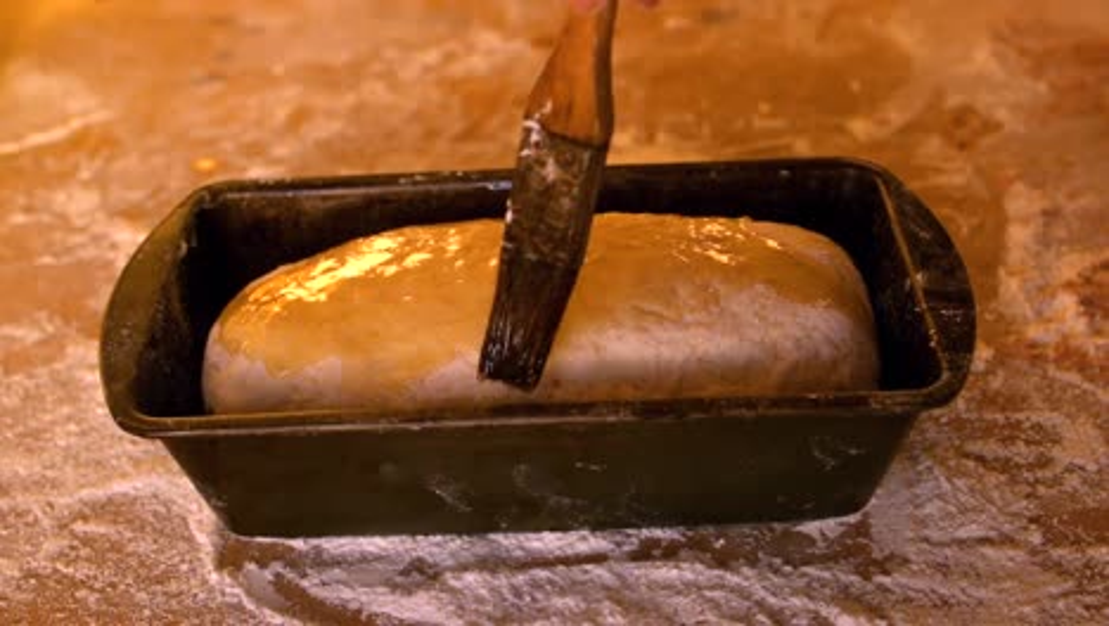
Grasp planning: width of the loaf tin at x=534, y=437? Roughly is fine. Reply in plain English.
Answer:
11cm, roughly.
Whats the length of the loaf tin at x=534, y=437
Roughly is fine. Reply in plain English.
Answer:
It comes to about 27cm.
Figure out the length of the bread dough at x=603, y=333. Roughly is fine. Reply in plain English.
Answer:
I make the bread dough at x=603, y=333 about 21cm.
